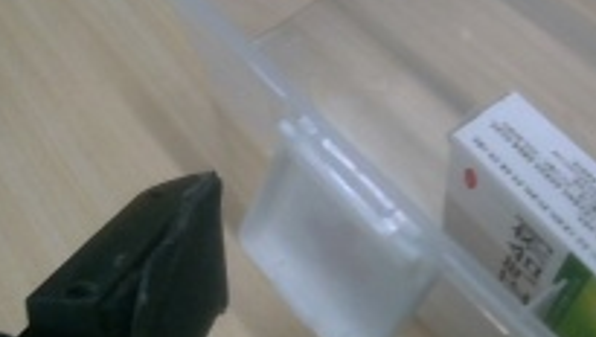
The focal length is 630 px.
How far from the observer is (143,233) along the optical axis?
8.1 centimetres

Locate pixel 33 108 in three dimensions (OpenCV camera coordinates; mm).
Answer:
(-135, -31, 351)

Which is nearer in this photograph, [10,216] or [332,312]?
[332,312]

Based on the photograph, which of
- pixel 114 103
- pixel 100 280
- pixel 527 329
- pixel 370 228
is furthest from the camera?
pixel 114 103

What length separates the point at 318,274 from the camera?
217mm

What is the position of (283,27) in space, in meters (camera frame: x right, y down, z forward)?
(-0.006, -0.077, 0.351)

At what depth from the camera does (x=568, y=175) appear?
0.17 metres

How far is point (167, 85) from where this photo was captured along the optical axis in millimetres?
345

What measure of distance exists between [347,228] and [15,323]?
169 millimetres

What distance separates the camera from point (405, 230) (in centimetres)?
17.9

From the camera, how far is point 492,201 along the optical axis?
18.8 centimetres

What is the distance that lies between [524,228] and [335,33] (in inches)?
7.57

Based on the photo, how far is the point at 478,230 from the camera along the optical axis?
0.672ft

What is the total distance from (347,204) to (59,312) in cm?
12.8

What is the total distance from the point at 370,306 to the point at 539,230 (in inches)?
2.32

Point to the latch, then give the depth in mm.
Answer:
[341, 260], 207 mm

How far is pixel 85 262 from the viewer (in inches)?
2.96

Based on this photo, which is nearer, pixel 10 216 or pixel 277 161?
pixel 277 161
